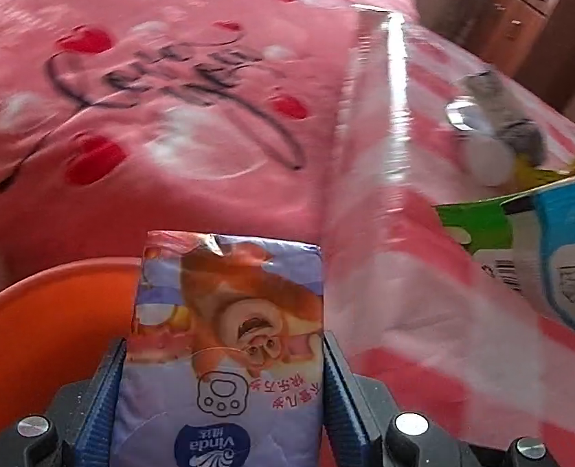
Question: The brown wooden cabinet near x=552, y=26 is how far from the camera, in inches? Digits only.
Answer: 51.2

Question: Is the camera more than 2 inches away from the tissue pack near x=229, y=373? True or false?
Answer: true

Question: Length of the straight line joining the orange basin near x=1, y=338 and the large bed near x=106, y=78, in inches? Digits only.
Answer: 12.0

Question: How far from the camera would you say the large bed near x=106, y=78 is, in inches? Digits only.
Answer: 15.3

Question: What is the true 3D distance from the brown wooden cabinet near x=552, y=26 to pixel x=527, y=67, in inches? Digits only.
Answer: 8.8

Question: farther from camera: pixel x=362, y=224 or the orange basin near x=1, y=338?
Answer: pixel x=362, y=224

